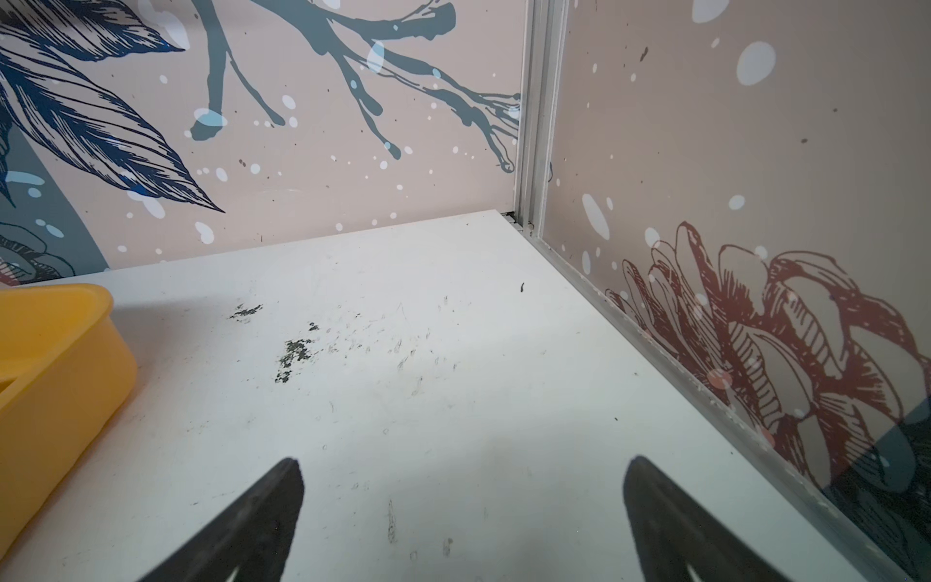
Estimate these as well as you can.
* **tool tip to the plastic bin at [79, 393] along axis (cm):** 9
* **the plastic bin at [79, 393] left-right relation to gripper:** left
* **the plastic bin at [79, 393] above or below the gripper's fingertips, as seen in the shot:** above
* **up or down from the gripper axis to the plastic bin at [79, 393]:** down
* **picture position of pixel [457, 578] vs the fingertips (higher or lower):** lower
